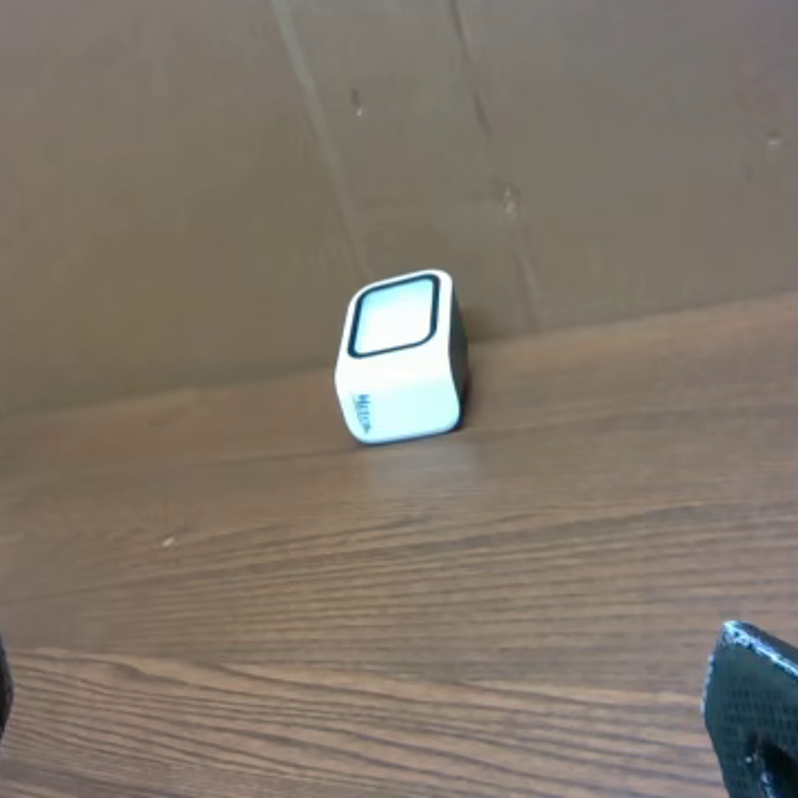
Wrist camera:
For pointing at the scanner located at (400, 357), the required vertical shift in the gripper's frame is down.
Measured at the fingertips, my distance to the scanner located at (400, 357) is 436 mm.
